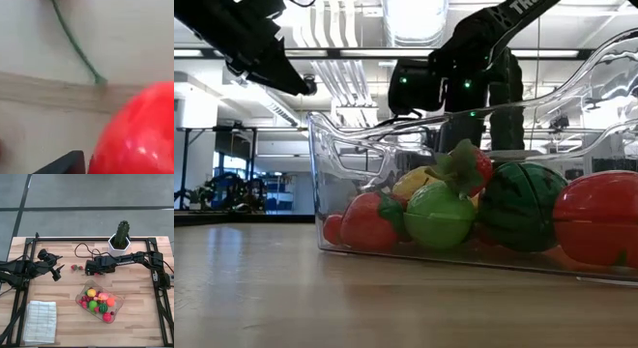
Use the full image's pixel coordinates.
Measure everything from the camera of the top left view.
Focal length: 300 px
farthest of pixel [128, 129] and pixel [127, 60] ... pixel [127, 60]
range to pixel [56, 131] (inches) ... 5.3
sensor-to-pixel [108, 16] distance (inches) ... 5.1
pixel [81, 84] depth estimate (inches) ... 5.2
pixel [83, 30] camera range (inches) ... 5.2
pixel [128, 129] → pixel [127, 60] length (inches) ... 1.8
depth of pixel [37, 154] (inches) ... 5.3
